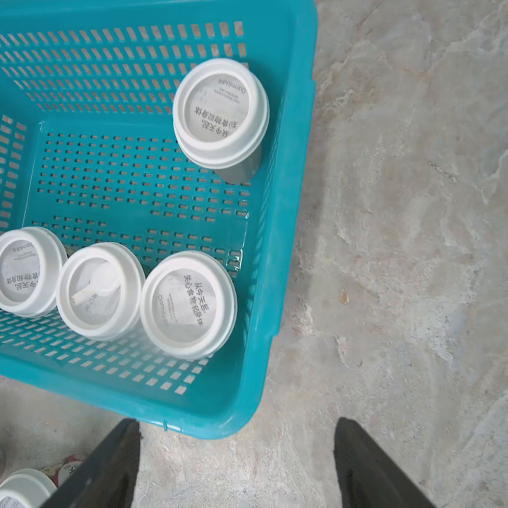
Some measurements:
If every pixel's x were replaced by width minus x, which side would the teal basket at x=30, y=133 land on, right or left?
=> right
Suppose you stand behind the camera facing the same way. Which shoulder, right or left, is the teal basket at x=30, y=133 closer to?
=> left
